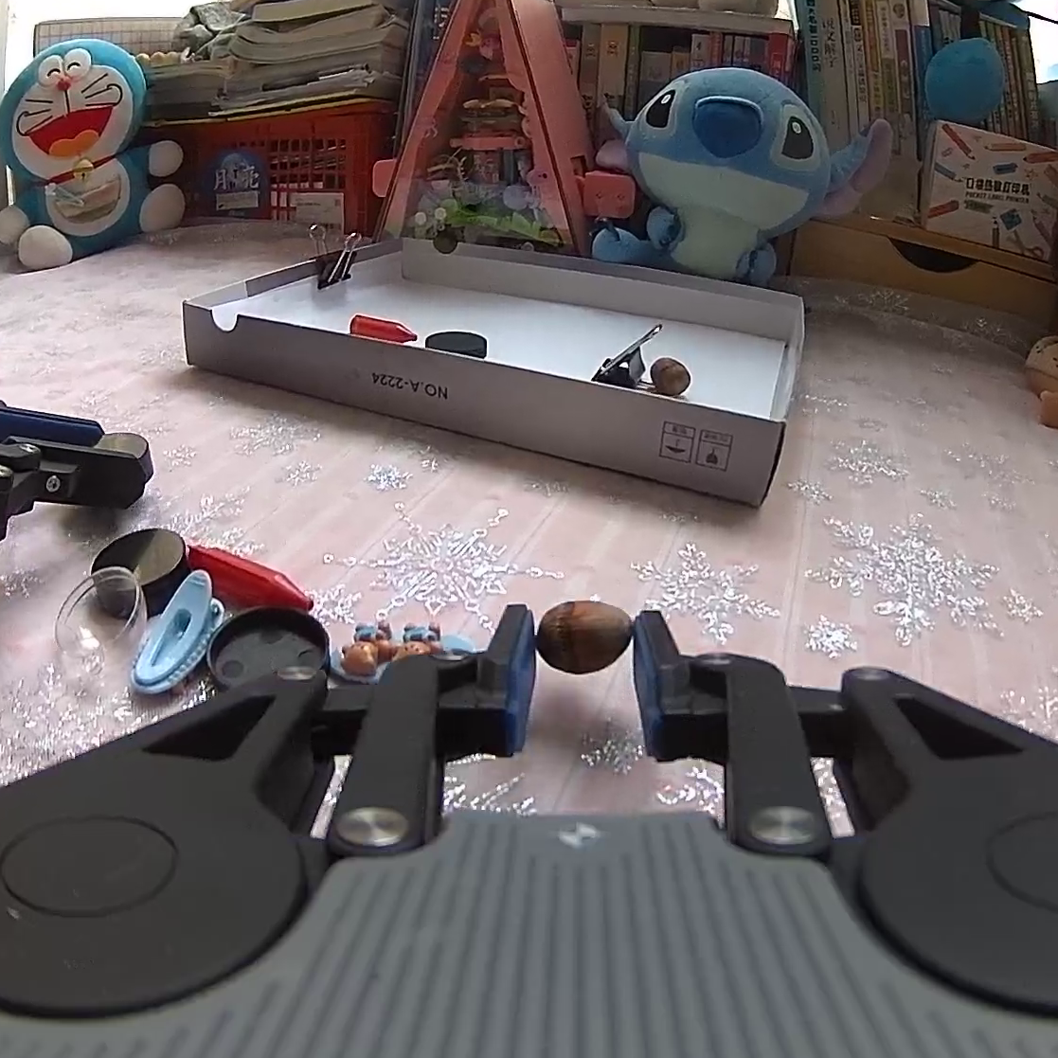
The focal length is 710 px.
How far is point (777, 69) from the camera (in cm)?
49.2
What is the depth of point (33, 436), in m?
0.192
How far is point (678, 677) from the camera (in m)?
0.098
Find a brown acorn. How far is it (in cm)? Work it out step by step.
Position in the image: (582, 636)
Endpoints: (583, 600), (583, 673)
Span in the image = 673 - 600 = 73 px
Real span ~ 1.5 cm
Distance from the camera = focal length * real span / span in the image = 710 * 1.5 / 73 = 14.6 cm
